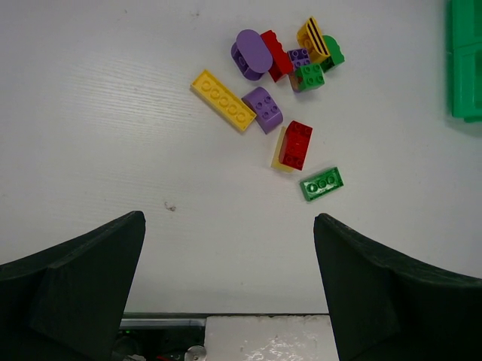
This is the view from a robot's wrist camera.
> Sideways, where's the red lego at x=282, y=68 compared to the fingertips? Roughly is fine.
Right 6 cm
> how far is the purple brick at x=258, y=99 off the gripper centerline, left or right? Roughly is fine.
Right 3 cm
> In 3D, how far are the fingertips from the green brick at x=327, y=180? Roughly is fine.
Roughly 32 cm
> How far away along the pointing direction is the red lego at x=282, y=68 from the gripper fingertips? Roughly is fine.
Roughly 30 cm
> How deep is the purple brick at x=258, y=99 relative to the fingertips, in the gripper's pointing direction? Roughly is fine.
Roughly 27 cm
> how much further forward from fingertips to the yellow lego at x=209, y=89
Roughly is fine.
Roughly 27 cm
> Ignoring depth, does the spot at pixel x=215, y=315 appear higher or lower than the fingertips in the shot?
Lower
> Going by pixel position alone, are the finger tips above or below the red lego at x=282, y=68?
Below
